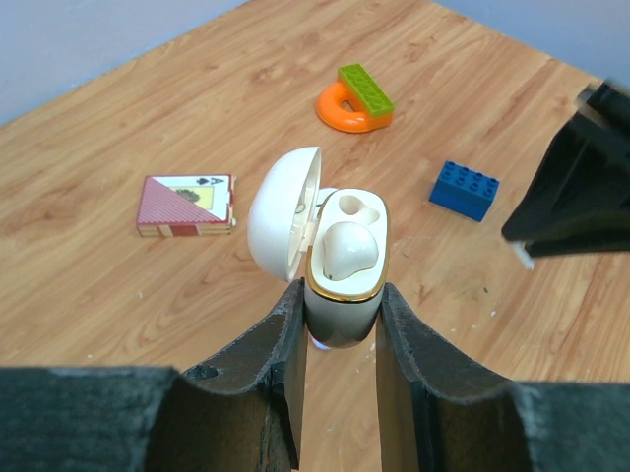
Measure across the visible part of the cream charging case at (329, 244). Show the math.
True size ≈ 4.8 cm
Edges: (271, 168), (377, 307)
Apparent size = √((377 − 271)² + (307 − 168)²) = 175 px
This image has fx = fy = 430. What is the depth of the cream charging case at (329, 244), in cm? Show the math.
Depth = focal length × true size / apparent size = 430 × 4.8 / 175 = 11.8 cm
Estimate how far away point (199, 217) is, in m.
0.422
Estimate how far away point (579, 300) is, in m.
0.436
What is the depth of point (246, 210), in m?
0.457
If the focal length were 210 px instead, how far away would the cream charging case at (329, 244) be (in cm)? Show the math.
Depth = focal length × true size / apparent size = 210 × 4.8 / 175 = 5.8 cm
